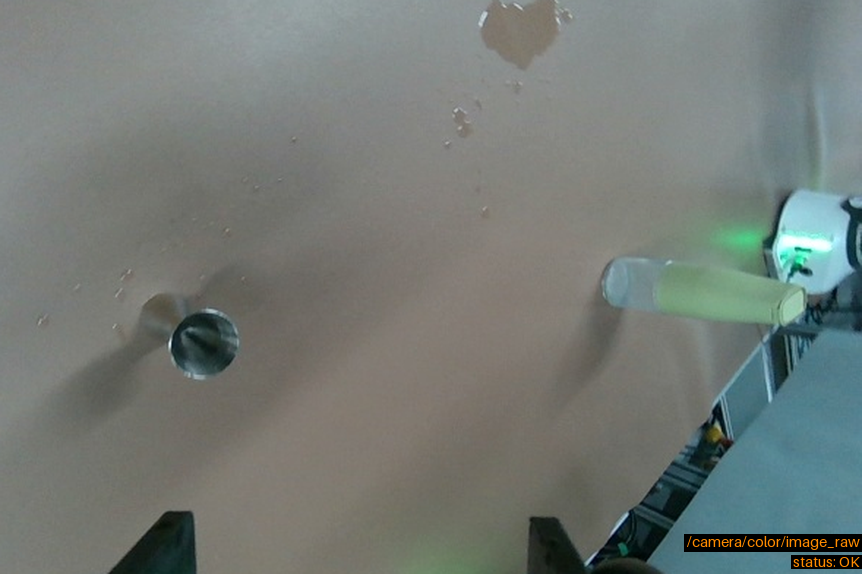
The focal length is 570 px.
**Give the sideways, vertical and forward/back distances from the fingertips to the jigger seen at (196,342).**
Left: 5.0 in, up: 1.4 in, forward: 8.8 in.

